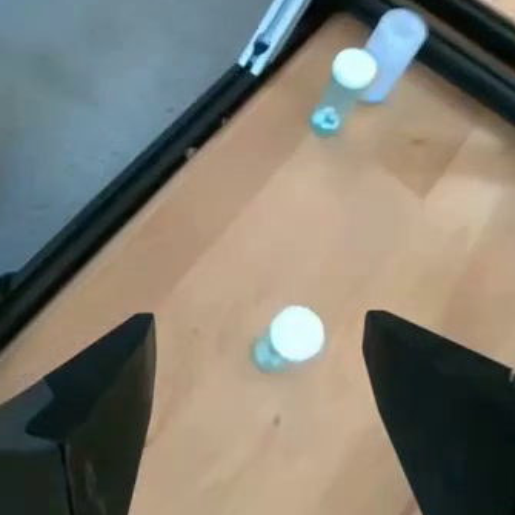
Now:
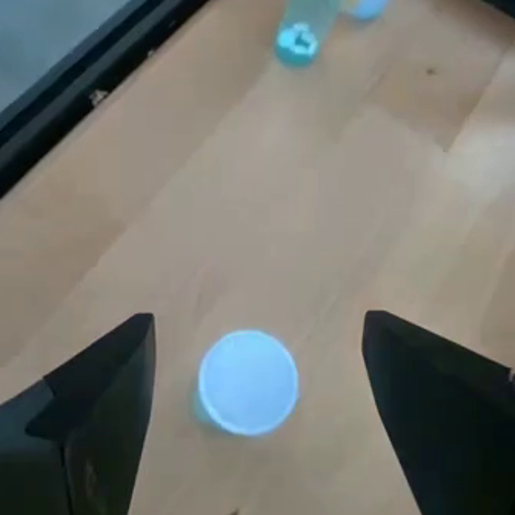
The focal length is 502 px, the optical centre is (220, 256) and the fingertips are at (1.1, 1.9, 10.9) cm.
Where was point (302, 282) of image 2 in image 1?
[324, 285]
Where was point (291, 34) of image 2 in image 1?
[322, 114]
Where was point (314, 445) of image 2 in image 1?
[328, 380]
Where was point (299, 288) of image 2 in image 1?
[322, 289]
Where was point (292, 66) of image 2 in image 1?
[322, 137]
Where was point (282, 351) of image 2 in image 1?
[317, 319]
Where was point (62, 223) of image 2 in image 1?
[171, 240]
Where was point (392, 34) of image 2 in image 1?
[393, 113]
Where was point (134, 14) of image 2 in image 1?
[214, 95]
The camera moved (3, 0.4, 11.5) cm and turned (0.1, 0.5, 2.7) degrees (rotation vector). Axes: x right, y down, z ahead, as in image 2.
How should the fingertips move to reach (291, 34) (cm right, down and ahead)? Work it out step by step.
Match in image 1: (322, 114)
Lens distortion: small
With the camera's turn undone = (322, 114) rotated by (-0.1, -0.5, -2.7) degrees = (311, 111)
Parallax in y = 111 - 34 = 77 px
Pixels from centre = 111 - 256 = -145 px
Depth = (focal length · move down - pixels from centre · move ahead) / parallax = (502 · 0.4 - (-145) · 11.5) / 77 = (200.8 - (-1667.5)) / 77 = 1868.3 / 77 = 24.3 cm
Right of the camera = (x - centre x) · depth / focal length = (291 - 220) · 24.3 / 502 = 3.4 cm
Down from the camera = (y - centre y) · depth / focal length = (34 - 256) · 24.3 / 502 = -10.7 cm
Offset = (right, down, depth) - fingertips = (3.4, -10.7, 24.3) - (1.1, 1.9, 10.9) = (2.3, -12.6, 13.4) cm
Between the fingers? no
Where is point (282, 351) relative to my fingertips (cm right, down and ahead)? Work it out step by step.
Match in image 1: (317, 319)
Lens distortion: small
With the camera's turn undone = (317, 319) rotated by (-0.1, -0.5, -2.7) degrees = (315, 315)
Parallax in y = 315 - 351 = -36 px
Pixels from centre = 315 - 256 = 59 px
Depth = (focal length · move down - pixels from centre · move ahead) / parallax = (502 · 0.4 - 59 · 11.5) / (-36) = (200.8 - 678.5) / (-36) = -477.7 / (-36) = 13.3 cm
Right of the camera = (x - centre x) · depth / focal length = (282 - 220) · 13.3 / 502 = 1.6 cm
Down from the camera = (y - centre y) · depth / focal length = (351 - 256) · 13.3 / 502 = 2.5 cm
Offset = (right, down, depth) - fingertips = (1.6, 2.5, 13.3) - (1.1, 1.9, 10.9) = (0.5, 0.6, 2.4) cm
Between the fingers? no
